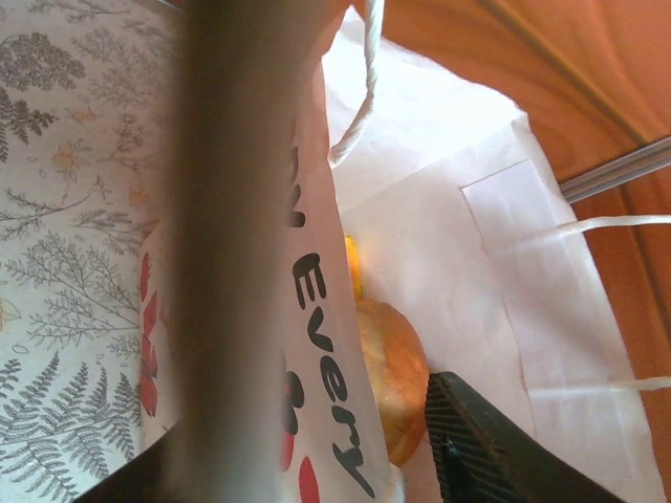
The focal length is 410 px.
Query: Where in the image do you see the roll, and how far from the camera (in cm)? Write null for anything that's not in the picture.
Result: (393, 373), 19.9 cm
